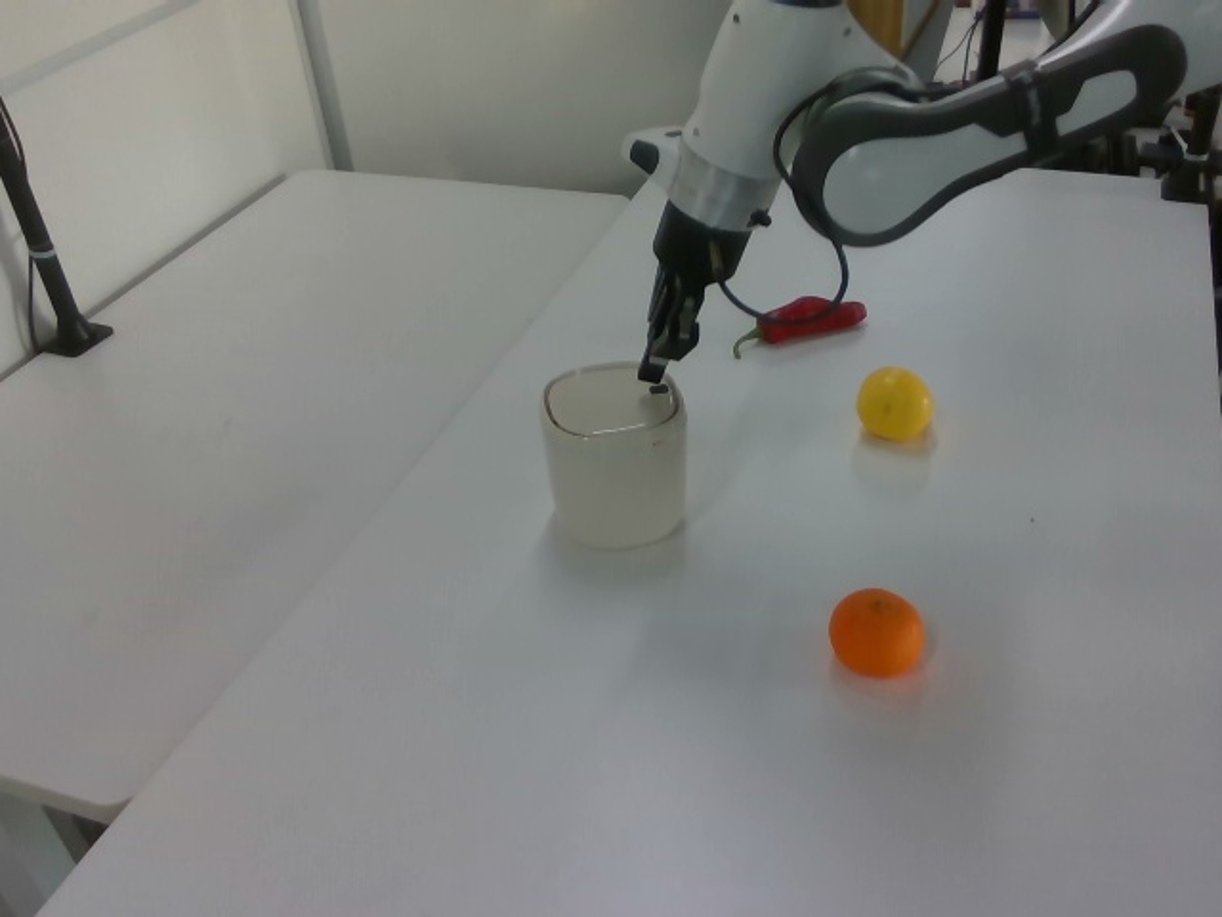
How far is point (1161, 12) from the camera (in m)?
0.74
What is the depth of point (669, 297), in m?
0.98
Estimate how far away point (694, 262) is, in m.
0.94
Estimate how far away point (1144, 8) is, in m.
0.74
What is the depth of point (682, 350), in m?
0.98
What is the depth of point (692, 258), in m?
0.94
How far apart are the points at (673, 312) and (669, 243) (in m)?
0.06
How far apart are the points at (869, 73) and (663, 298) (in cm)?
24.8
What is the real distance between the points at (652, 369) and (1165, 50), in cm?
47.0
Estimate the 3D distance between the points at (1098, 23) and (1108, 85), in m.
0.04
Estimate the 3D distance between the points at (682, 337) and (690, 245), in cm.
7.5
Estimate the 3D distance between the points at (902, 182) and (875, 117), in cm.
4.7
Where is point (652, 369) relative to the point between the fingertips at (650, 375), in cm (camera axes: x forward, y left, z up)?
-2.2, -0.1, 0.4
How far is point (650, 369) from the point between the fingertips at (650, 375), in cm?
2.2
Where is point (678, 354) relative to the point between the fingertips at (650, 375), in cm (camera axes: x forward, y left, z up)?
-6.5, -2.2, 1.3
